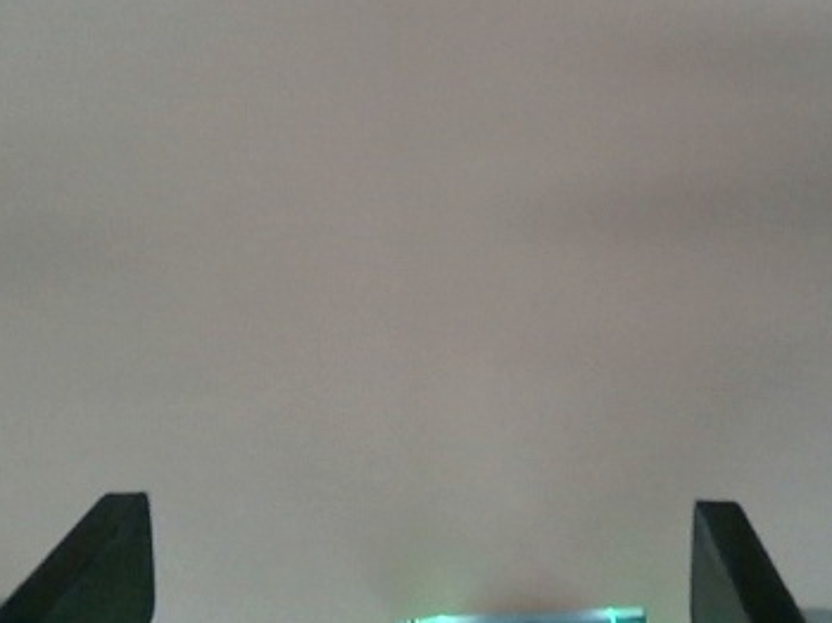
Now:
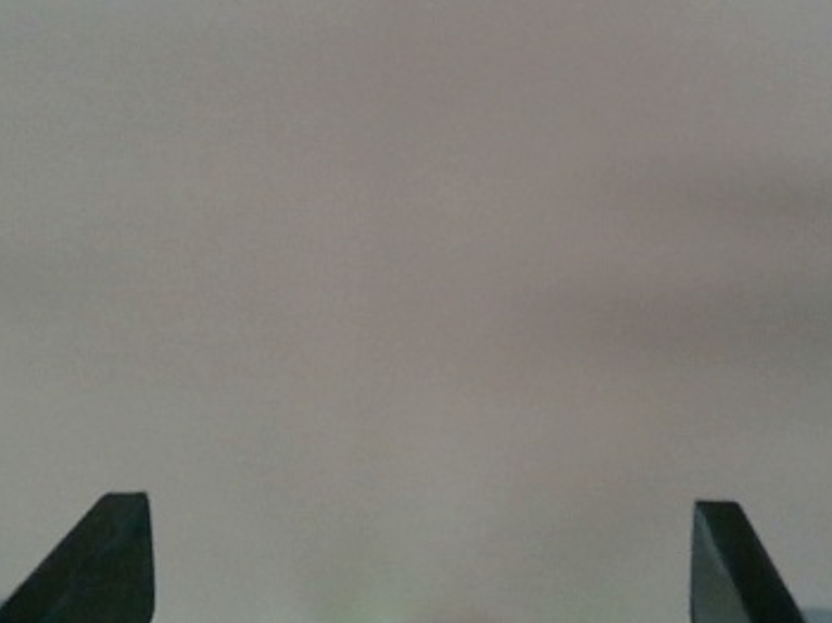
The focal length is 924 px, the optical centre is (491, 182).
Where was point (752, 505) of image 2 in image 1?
[812, 445]
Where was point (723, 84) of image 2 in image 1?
[758, 19]
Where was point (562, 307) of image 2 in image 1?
[602, 268]
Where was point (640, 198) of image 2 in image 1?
[677, 148]
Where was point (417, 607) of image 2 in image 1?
[479, 575]
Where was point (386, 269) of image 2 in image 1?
[415, 248]
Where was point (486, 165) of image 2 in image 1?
[510, 129]
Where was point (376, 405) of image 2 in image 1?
[419, 384]
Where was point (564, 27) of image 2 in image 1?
out of view
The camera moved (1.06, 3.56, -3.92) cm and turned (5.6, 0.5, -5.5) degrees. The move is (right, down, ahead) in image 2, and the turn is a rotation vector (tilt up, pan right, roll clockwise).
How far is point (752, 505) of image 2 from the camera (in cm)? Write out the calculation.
In image 1: (812, 445)
Lens distortion: small
Without the rotation = (812, 445) rotated by (-5.6, -0.5, 5.5) degrees = (782, 575)
Shift in y = 575 − 505 = 70 px
Pixels from centre = 575 − 182 = 393 px
Depth = (focal length × move down − pixels from centre × move ahead) ÷ shift = (924 × 3.56 − 393 × (-3.92)) ÷ 70 = (3289.44 − (-1540.56)) ÷ 70 = 4830 ÷ 70 = 69.0 cm
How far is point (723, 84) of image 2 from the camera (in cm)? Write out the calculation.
In image 1: (758, 19)
Lens distortion: small
Without the rotation = (758, 19) rotated by (-5.6, -0.5, 5.5) degrees = (756, 136)
Shift in y = 136 − 84 = 52 px
Pixels from centre = 136 − 182 = -46 px
Depth = (focal length × move down − pixels from centre × move ahead) ÷ shift = (924 × 3.56 − (-46) × (-3.92)) ÷ 52 = (3289.44 − 180.32) ÷ 52 = 3109.12 ÷ 52 = 59.8 cm
